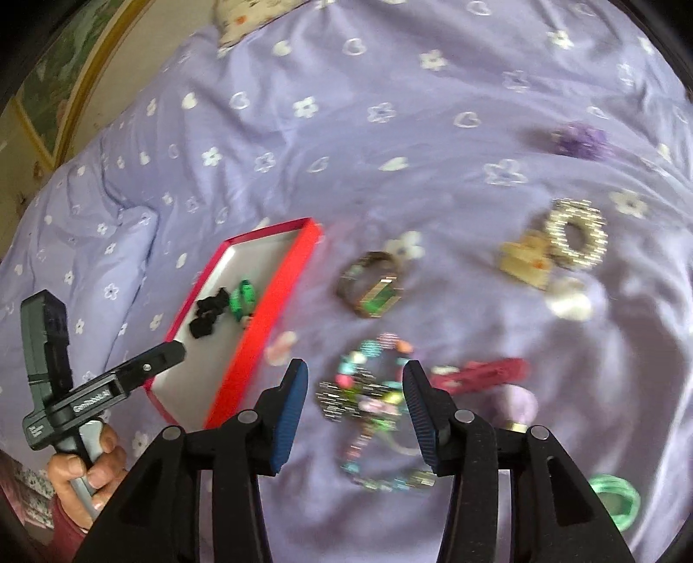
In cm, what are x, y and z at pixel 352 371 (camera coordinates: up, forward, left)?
(-5.4, 19.0, 0.0)

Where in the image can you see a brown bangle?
[370, 285]

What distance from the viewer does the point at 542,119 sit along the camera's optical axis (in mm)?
239

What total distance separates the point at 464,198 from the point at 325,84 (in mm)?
359

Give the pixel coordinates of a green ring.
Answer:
(617, 497)

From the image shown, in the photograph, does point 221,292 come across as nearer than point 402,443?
No

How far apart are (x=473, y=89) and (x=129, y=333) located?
34.30 inches

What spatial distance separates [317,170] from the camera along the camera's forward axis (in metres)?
0.390

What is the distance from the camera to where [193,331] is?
32.6cm

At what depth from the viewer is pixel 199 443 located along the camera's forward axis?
6.5 cm

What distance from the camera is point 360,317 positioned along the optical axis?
0.725ft

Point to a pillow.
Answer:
[246,17]

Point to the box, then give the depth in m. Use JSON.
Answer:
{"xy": [277, 285], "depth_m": 0.266}

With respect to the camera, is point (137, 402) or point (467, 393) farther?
point (137, 402)

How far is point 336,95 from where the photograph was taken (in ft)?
1.241

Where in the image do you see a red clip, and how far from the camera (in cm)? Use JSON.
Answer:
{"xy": [484, 372], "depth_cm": 14.1}

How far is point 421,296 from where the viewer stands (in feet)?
0.660

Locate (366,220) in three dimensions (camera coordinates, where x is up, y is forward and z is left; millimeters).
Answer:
(85, 286, -16)

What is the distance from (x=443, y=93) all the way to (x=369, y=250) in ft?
1.045

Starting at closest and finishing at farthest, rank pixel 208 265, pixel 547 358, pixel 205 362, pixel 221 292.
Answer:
pixel 547 358 → pixel 205 362 → pixel 221 292 → pixel 208 265

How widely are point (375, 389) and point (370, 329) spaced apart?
0.051 metres

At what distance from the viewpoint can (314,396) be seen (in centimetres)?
19.5
